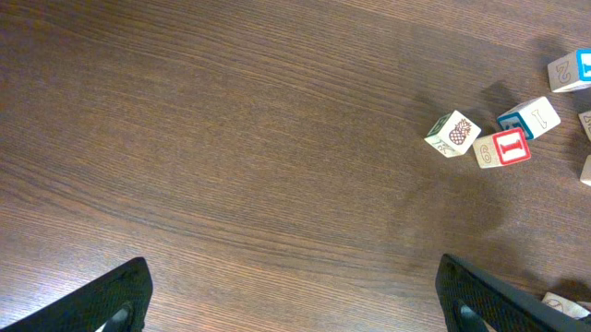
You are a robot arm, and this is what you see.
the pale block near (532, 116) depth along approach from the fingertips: 19.8 centimeters
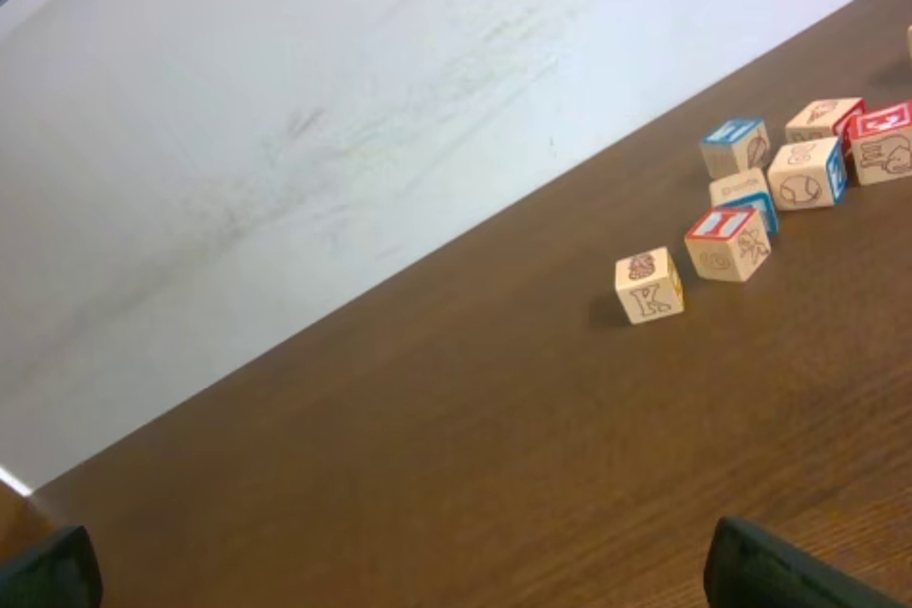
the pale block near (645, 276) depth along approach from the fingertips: 26.4 centimeters
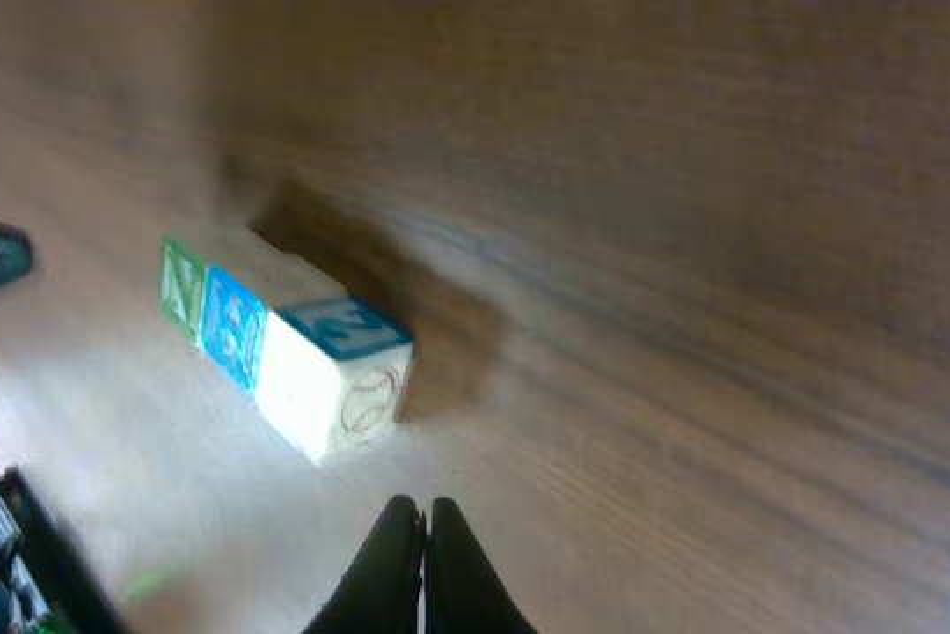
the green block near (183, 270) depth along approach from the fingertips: 9.9 centimeters
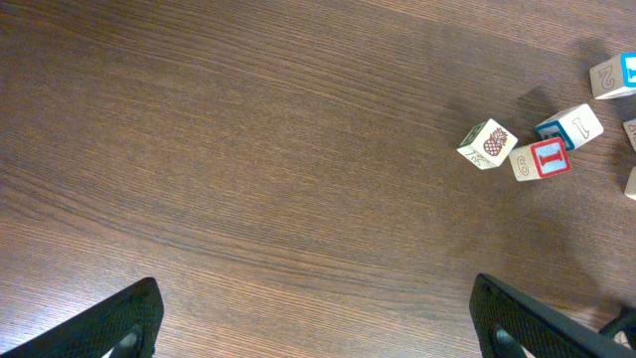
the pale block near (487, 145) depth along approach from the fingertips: 18.7 centimeters
